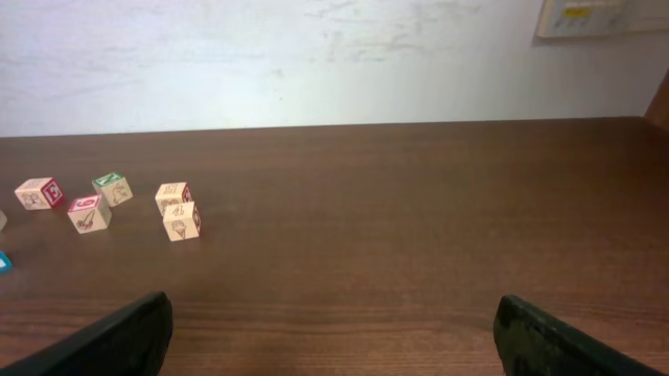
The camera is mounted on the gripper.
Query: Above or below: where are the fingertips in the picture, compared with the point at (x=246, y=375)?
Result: Above.
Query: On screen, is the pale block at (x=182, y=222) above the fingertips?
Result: Yes.
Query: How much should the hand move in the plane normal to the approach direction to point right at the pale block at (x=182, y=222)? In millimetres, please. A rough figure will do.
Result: Left 161 millimetres / down 114 millimetres.
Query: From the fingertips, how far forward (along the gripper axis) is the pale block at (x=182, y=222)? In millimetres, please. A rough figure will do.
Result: 240 millimetres.
